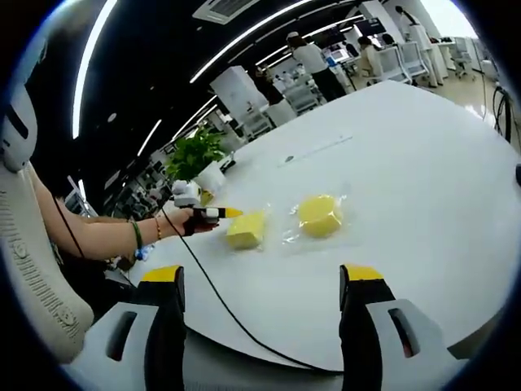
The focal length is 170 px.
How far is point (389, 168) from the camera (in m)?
0.292
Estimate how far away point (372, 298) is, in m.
0.061
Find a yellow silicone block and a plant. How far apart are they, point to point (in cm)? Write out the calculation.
Yellow silicone block: at (319, 213), depth ≈ 28.8 cm
Plant: at (198, 151), depth ≈ 78.7 cm
Gap in the image plane ≈ 47.7 cm
Depth gap = 78.7 - 28.8 = 49.9 cm
Straight-line distance = √(gap in the image plane² + depth gap²) = √(47.7² + 49.9²) = 69.0 cm
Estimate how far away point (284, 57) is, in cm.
473.7
